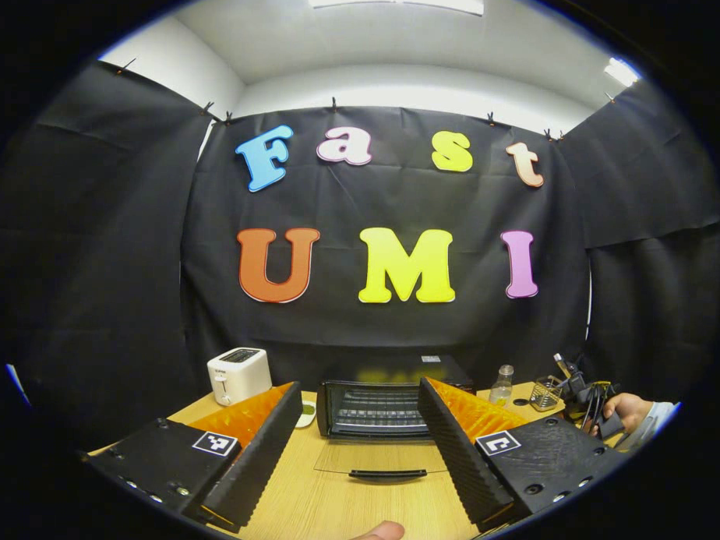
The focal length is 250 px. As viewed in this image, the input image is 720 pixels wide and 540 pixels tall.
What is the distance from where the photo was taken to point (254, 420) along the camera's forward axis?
8.7cm

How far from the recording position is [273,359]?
0.802 meters

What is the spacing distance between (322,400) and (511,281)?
78.9 cm

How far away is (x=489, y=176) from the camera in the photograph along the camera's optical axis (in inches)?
34.74

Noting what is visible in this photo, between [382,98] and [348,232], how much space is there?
909mm

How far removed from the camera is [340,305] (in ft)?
2.731

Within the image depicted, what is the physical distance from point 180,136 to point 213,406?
3.654ft

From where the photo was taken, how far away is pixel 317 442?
43.9 centimetres

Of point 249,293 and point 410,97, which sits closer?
point 249,293

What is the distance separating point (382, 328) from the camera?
0.816 meters

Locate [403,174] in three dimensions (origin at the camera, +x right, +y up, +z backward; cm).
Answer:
(16.5, 42.0, -88.5)

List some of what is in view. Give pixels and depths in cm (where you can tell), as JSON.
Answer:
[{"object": "wire basket", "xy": [548, 393]}, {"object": "black electric oven", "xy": [378, 400], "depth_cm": 59.5}, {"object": "clear bottle", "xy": [503, 385]}, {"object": "white toaster", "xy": [239, 374], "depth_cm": 53.8}]

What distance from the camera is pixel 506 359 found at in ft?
2.602

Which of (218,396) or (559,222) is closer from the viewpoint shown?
(218,396)

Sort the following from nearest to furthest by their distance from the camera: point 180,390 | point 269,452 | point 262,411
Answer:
point 269,452 < point 262,411 < point 180,390

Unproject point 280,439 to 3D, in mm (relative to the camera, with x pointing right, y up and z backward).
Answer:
(-39, -93, -90)

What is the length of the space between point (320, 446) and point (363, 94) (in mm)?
1639

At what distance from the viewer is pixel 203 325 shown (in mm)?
823
